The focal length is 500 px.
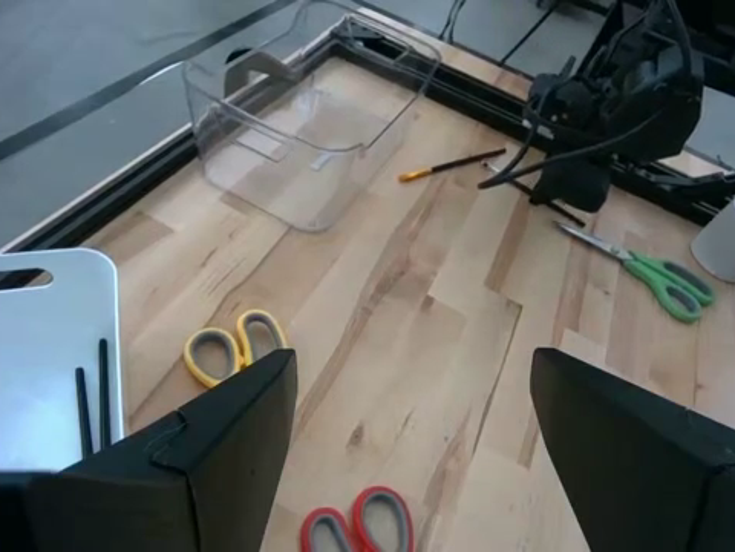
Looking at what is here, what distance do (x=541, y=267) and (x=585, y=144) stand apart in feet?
0.421

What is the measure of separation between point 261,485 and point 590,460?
5.6 cm

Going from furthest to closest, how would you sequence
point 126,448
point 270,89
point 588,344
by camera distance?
point 270,89, point 588,344, point 126,448

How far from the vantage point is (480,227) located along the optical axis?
0.537 metres

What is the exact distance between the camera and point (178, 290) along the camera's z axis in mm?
406

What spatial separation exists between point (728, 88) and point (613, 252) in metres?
0.619

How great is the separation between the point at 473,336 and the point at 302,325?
152 millimetres

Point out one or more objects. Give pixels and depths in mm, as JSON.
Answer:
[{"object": "white bin", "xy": [3, 338], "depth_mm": 345}]

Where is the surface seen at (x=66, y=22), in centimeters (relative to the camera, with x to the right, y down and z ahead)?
(-128.1, -107.8, 211.3)

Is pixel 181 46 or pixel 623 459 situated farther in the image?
pixel 181 46

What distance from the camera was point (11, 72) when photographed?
1.847 meters

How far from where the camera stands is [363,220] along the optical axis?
508 mm

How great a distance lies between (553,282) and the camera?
1.670 ft

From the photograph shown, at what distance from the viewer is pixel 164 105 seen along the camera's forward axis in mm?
1931

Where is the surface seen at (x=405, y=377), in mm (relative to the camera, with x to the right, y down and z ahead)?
(30, 82, 400)

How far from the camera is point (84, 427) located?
31.9 cm

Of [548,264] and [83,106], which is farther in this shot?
[83,106]

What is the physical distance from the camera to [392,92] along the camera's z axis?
0.673m
